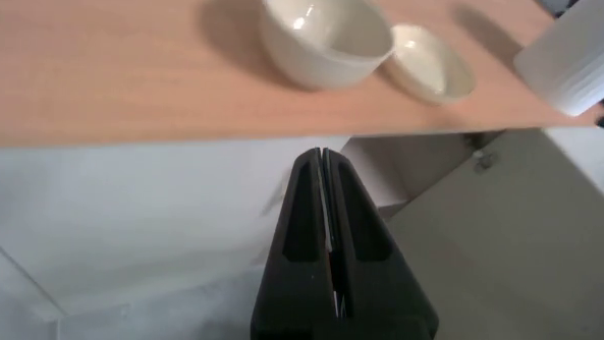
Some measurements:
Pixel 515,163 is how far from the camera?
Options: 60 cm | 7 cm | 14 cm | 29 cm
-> 60 cm
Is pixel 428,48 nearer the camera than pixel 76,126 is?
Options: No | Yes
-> No
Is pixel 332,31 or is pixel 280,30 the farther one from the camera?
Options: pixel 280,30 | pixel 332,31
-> pixel 332,31
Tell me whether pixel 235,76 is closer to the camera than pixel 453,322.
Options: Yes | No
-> Yes
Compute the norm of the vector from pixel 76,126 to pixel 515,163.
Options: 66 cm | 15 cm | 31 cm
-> 66 cm
